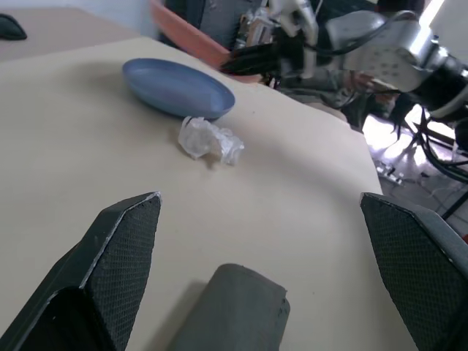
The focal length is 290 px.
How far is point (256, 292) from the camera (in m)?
0.197
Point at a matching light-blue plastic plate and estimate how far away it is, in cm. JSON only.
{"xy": [178, 87], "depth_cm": 51.4}
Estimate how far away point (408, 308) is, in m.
0.073
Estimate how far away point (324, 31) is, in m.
0.331
